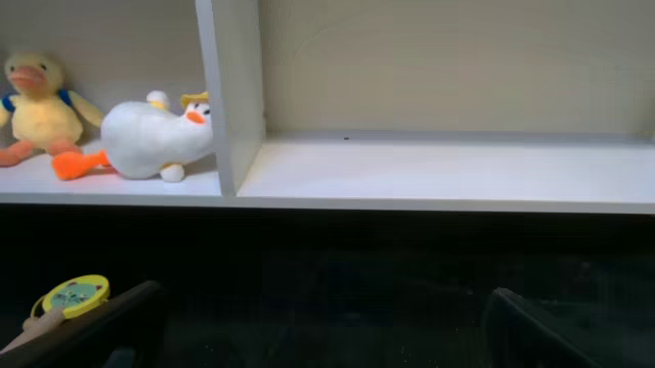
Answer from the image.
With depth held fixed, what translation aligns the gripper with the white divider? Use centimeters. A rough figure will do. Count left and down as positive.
9, -1
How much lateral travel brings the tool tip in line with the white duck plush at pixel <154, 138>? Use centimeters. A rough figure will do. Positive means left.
16
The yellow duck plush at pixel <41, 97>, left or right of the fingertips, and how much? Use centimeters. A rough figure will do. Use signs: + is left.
32
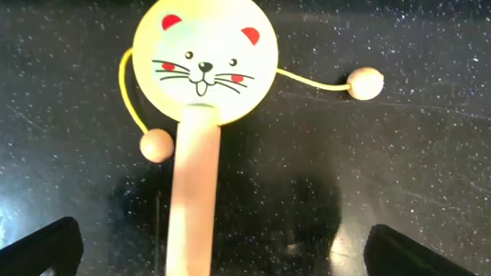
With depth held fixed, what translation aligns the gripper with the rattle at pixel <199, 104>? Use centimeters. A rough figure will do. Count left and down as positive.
1, -4
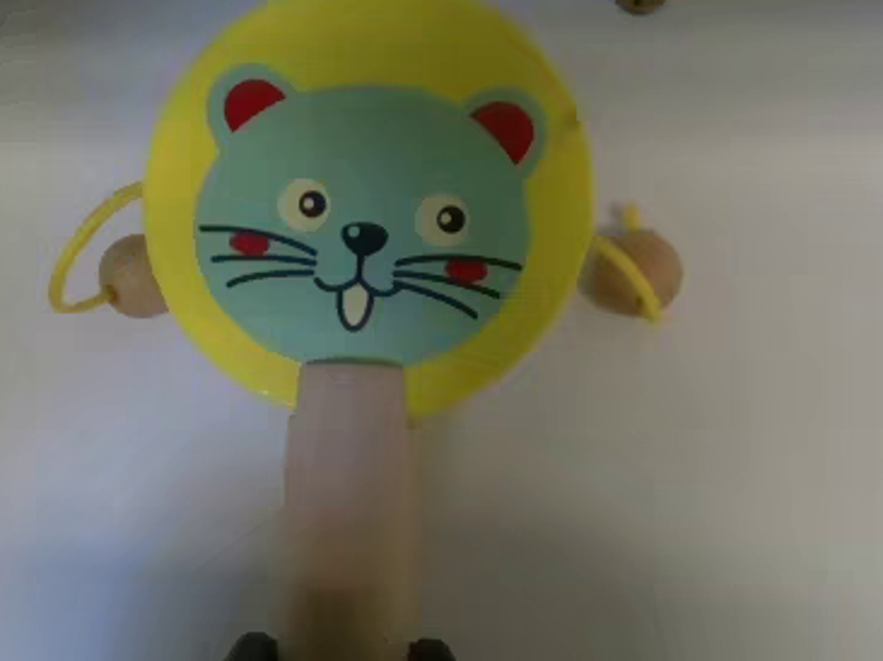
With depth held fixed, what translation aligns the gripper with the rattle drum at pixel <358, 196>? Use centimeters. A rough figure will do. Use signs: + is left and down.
0, -5
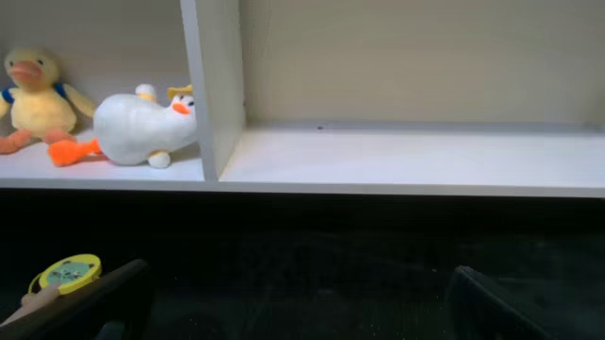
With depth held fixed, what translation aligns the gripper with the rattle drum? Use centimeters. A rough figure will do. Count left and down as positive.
22, 15
